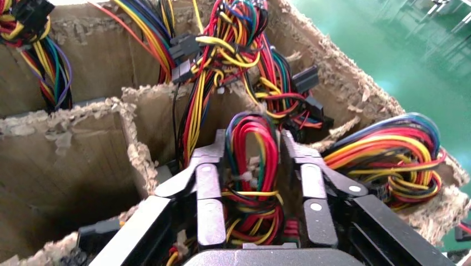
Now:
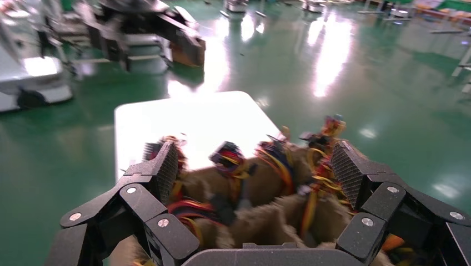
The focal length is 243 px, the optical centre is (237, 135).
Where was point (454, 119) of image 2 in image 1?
[392, 26]
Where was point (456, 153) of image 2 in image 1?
[388, 60]
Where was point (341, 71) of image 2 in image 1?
out of view
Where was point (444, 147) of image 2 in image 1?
[379, 54]
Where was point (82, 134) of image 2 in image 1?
out of view
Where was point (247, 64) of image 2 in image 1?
out of view
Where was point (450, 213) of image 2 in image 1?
on the gripper
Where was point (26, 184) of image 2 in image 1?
out of view
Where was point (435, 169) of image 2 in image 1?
hidden
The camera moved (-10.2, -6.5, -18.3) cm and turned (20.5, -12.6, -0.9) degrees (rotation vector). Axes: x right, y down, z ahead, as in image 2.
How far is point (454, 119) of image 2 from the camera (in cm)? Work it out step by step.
Match in image 1: (392, 26)
Lens distortion: small
Corrected for the turn = (392, 26) rotated by (-20.5, 12.6, 0.9) degrees = (461, 112)
Disparity in x = 461 - 454 = 7 px, too small to triangulate
Estimated depth: about 248.9 cm
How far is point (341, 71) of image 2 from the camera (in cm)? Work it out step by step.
Match in image 1: out of view, so can't triangulate
Estimated depth: about 312.8 cm
